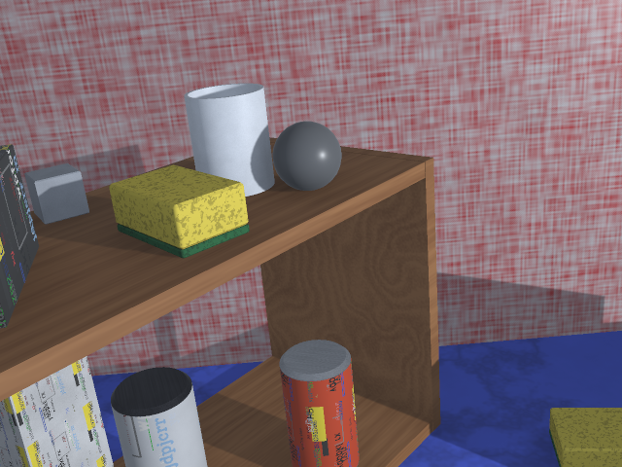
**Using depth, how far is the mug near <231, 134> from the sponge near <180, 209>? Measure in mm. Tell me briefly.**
Straight line: 123mm.

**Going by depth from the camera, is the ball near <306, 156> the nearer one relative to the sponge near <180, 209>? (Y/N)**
N

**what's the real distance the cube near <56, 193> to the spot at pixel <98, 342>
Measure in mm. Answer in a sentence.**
That's roughly 207mm.

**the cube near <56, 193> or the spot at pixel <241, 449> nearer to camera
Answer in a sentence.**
The cube near <56, 193> is closest.

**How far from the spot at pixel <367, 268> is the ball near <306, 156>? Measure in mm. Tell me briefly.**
Somewhere around 206mm.

